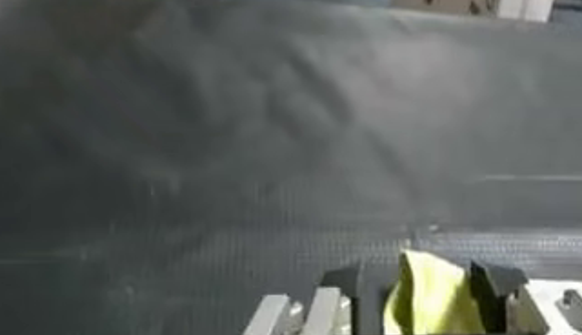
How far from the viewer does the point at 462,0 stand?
1196mm

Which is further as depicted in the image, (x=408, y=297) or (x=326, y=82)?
(x=326, y=82)

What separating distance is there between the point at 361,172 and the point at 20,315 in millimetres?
139

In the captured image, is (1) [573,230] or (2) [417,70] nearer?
(1) [573,230]

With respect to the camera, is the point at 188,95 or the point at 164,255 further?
the point at 188,95

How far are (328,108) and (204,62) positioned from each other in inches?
2.88

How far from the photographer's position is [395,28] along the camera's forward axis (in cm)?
37.0

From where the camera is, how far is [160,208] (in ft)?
0.827

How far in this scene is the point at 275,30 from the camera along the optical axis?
1.176 ft

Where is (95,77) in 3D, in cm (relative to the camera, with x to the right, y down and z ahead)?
(-9.4, -4.5, 31.4)

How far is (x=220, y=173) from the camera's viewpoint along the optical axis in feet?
0.878

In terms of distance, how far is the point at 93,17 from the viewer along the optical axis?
356 mm

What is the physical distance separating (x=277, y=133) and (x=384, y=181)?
5.7 centimetres

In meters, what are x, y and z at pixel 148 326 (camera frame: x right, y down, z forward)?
(-0.046, 0.052, 0.212)

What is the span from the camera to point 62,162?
0.268 m

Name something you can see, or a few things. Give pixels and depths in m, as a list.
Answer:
- fabric (426, 295): 0.228 m

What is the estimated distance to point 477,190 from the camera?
266mm

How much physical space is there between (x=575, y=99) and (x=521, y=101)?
0.120ft
